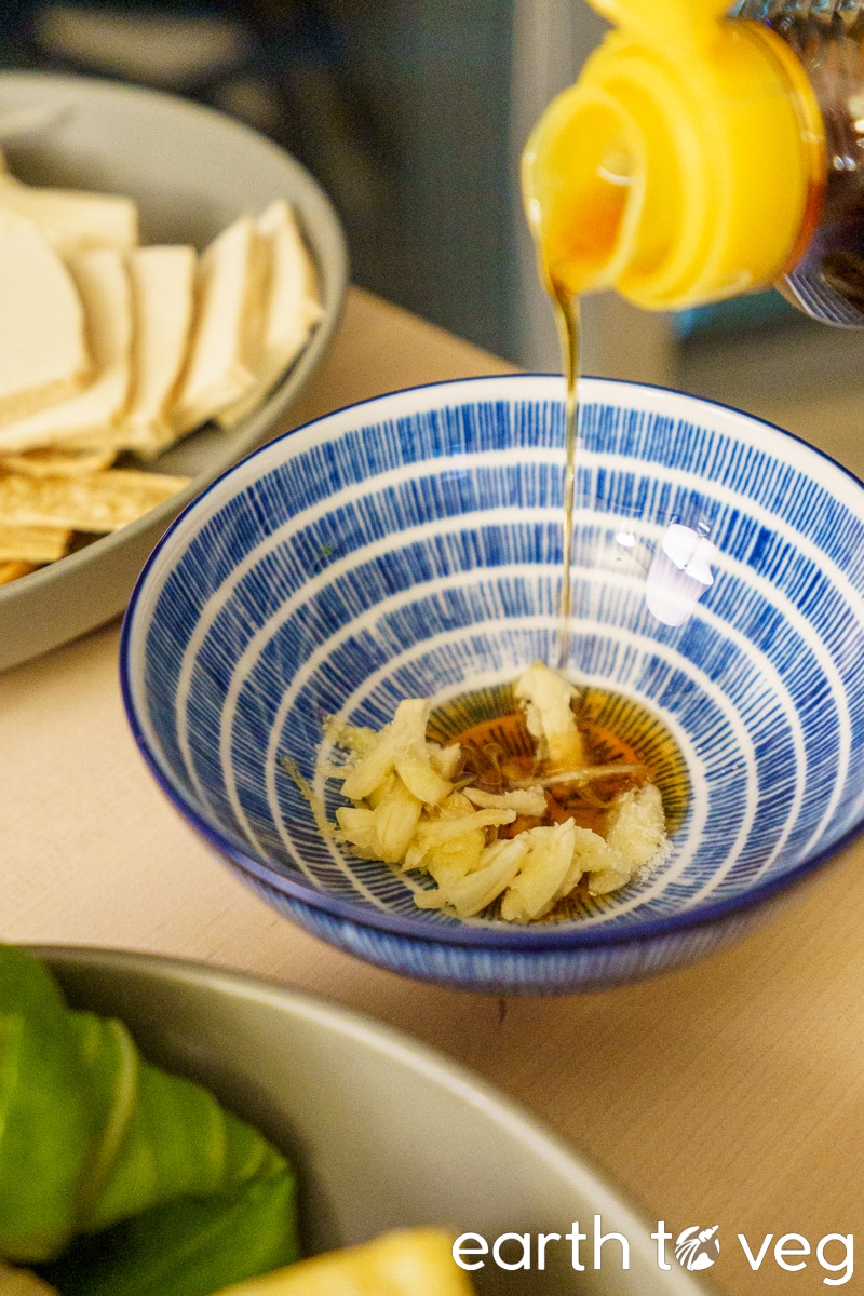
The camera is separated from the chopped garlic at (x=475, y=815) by 0.269 metres.
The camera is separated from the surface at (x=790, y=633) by 0.284 metres.
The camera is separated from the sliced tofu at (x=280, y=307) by 0.366 metres.
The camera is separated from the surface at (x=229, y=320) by 0.365 metres.
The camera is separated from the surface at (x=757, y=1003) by 0.256 metres.
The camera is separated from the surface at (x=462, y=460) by 0.307 metres.
